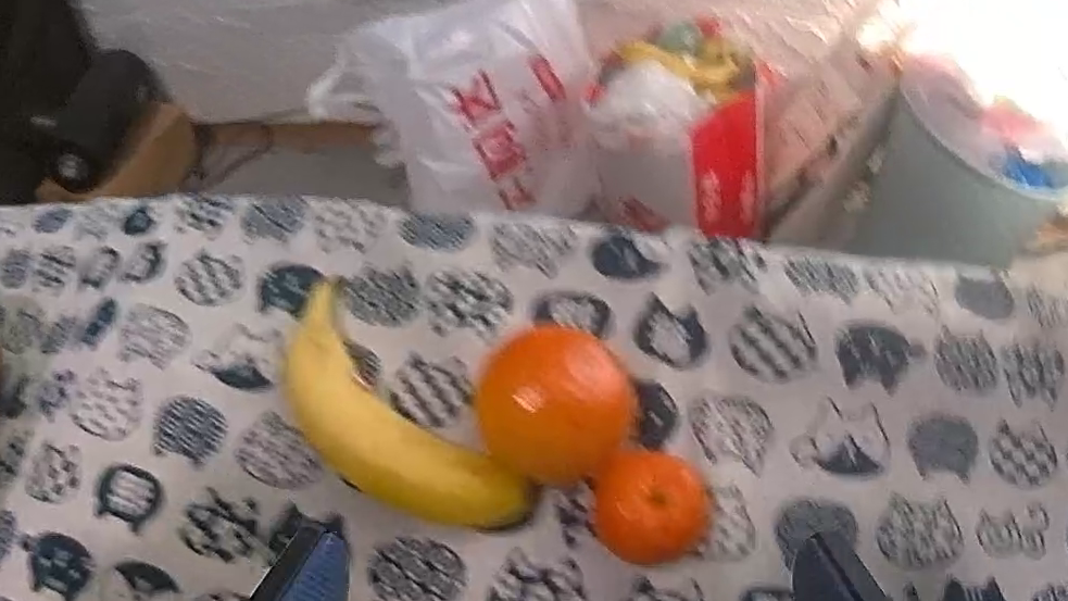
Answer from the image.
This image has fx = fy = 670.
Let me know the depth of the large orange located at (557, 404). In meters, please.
The camera is 0.261 m from the large orange located at (557, 404).
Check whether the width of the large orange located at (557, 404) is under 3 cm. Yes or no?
no
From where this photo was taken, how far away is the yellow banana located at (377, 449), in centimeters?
Its depth is about 27.4 cm.
